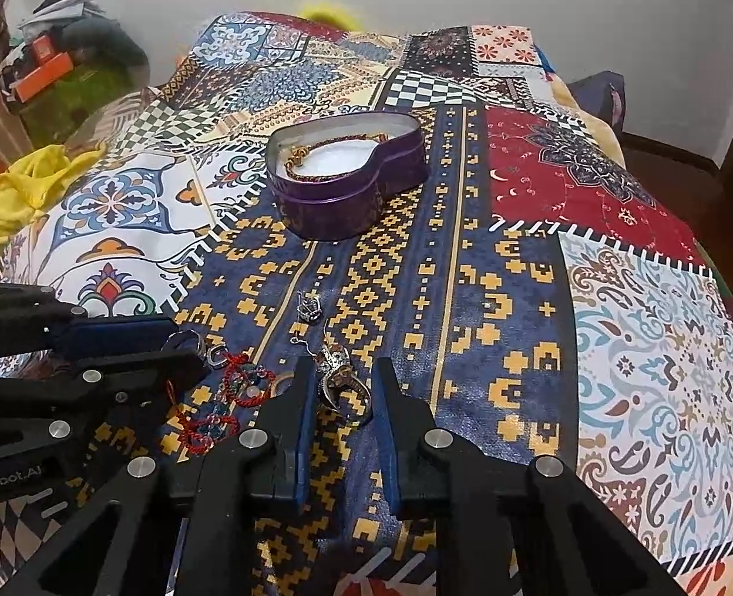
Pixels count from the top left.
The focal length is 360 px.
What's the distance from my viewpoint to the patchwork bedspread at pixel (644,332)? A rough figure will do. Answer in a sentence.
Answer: Seen from the camera, the patchwork bedspread at pixel (644,332) lies at a depth of 12 centimetres.
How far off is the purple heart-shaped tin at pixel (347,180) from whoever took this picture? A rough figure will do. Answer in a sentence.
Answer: The image puts the purple heart-shaped tin at pixel (347,180) at a depth of 17 centimetres.
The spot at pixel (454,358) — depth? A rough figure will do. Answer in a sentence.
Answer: The spot at pixel (454,358) is at a depth of 13 centimetres.
